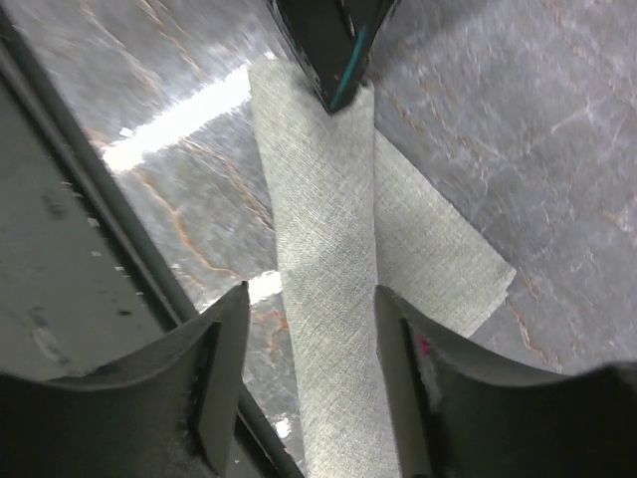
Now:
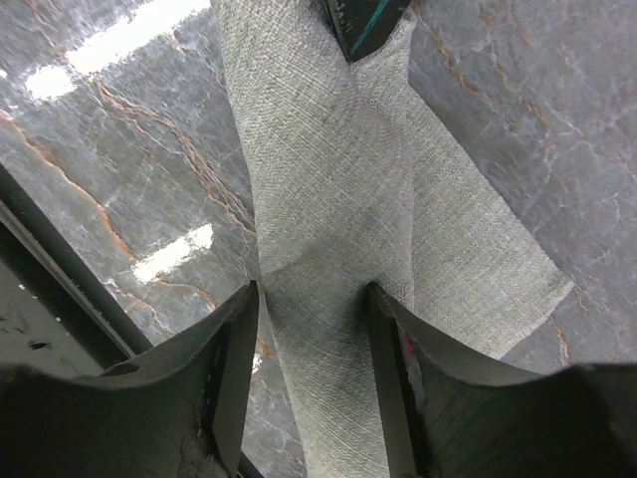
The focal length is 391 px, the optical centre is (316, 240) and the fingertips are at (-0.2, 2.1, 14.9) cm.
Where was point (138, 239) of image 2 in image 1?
[197, 235]
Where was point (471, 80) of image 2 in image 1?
[419, 124]
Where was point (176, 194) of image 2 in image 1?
[223, 204]
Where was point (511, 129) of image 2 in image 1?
[452, 157]
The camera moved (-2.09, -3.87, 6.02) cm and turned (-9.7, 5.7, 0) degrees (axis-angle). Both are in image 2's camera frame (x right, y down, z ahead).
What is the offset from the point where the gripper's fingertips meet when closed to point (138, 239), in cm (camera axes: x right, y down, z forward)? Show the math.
Match in image 1: (197, 235)
Lens distortion: small
Corrected for the turn = (197, 235) rotated by (9.7, -5.7, 0) degrees = (150, 167)
Shift in y = 167 - 239 = -72 px
Pixels from centre = 167 - 240 = -73 px
Depth = (focal length * move down - pixels from centre * move ahead) / shift = (391 * (-3.87) - (-73) * 6.02) / (-72) = (-1513.17 - (-439.46)) / (-72) = -1073.71 / (-72) = 14.9 cm
Right of the camera = (x - centre x) * depth / focal length = (138 - 316) * 14.9 / 391 = -6.8 cm
Down from the camera = (y - centre y) * depth / focal length = (239 - 240) * 14.9 / 391 = 0.0 cm
From the fingertips = (right, down, depth) - fingertips = (-6.8, 0.0, 14.9) - (-0.2, 2.1, 14.9) = (-6.6, -2.1, 0.0) cm
Between the fingers? no
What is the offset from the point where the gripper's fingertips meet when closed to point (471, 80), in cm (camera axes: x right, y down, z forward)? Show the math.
Match in image 1: (419, 124)
Lens distortion: small
Corrected for the turn = (419, 124) rotated by (9.7, -5.7, 0) degrees = (384, 51)
Shift in x = 384 - 471 = -87 px
Pixels from centre = 384 - 316 = 68 px
Depth = (focal length * move right - pixels from centre * move ahead) / shift = (391 * (-2.09) - 68 * 6.02) / (-87) = (-817.19 - 409.36) / (-87) = -1226.55 / (-87) = 14.1 cm
Right of the camera = (x - centre x) * depth / focal length = (471 - 316) * 14.1 / 391 = 5.6 cm
Down from the camera = (y - centre y) * depth / focal length = (80 - 240) * 14.1 / 391 = -5.8 cm
From the fingertips = (right, down, depth) - fingertips = (5.6, -5.8, 14.1) - (-0.2, 2.1, 14.9) = (5.8, -7.9, -0.8) cm
Between the fingers? no
